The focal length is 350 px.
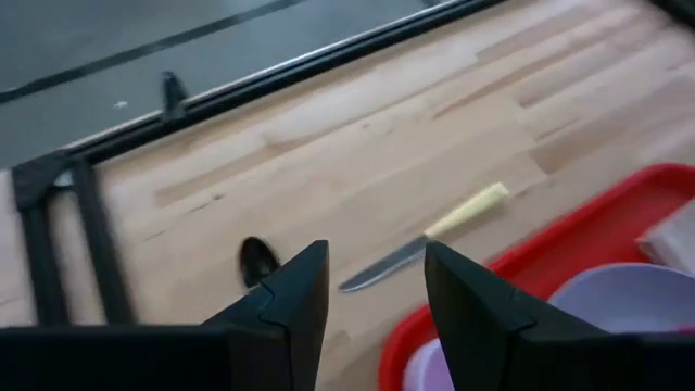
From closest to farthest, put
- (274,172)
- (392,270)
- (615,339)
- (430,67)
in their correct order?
1. (615,339)
2. (392,270)
3. (274,172)
4. (430,67)

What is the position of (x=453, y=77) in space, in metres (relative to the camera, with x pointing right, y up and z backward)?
(0.145, 0.169, -0.491)

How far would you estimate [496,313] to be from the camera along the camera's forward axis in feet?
0.210

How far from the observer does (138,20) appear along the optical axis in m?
1.826

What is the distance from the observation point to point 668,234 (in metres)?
0.375

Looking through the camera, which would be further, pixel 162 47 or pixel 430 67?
pixel 162 47

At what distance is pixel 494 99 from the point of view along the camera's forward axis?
1.560ft

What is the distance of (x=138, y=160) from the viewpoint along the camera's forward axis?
0.426 metres

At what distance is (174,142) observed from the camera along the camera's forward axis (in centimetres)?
43.8

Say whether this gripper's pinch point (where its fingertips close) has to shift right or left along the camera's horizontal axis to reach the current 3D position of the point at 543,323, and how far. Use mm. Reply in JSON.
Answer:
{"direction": "right", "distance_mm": 23}

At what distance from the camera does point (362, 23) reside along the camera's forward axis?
184.2cm

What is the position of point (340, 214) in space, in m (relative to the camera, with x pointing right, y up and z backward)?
(-0.011, -0.018, -0.399)

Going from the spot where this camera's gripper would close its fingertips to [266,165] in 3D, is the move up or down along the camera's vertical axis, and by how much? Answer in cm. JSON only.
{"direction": "up", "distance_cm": 5.9}

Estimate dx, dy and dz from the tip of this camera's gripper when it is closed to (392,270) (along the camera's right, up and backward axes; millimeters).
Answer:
(35, -57, -261)

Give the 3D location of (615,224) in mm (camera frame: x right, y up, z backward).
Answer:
(302, -29, -396)

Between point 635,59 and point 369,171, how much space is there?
1.460 ft

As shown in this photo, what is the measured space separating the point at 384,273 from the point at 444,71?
0.306 metres

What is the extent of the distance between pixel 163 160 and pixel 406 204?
0.298 m

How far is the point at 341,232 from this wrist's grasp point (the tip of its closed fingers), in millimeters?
281

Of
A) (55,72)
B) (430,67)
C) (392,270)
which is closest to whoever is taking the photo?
(392,270)

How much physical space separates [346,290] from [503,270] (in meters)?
0.161

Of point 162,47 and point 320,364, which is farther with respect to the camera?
point 162,47

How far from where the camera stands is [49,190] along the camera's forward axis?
0.387m

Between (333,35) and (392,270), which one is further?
(333,35)

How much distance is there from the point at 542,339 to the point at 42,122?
206.8cm

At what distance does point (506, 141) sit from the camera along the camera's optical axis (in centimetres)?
44.6

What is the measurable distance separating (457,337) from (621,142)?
1.644ft
